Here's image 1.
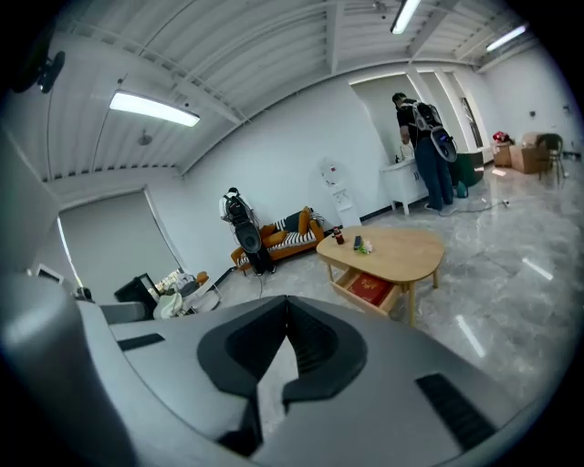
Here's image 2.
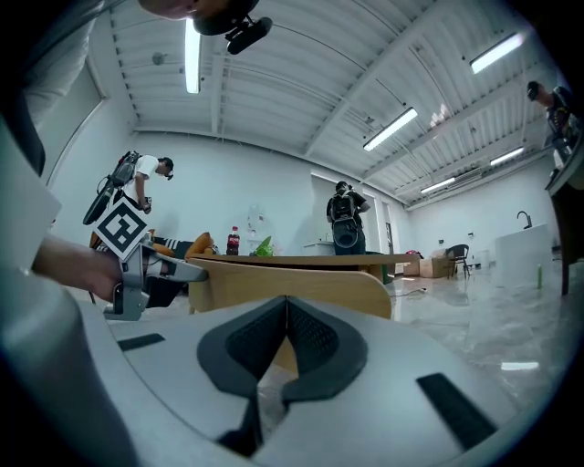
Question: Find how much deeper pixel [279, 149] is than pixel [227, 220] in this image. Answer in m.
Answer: 0.56 m

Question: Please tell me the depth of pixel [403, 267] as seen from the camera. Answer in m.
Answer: 3.36 m

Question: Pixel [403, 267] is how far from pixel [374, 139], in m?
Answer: 3.58 m

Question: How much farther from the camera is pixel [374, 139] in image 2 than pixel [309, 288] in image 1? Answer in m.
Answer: 0.56 m

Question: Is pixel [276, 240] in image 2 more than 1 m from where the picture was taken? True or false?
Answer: True

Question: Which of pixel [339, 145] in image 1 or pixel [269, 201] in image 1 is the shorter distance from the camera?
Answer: Pixel [339, 145] in image 1

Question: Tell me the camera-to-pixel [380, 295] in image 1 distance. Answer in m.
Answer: 0.59 m

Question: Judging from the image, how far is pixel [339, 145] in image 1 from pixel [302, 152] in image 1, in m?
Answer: 0.68 m

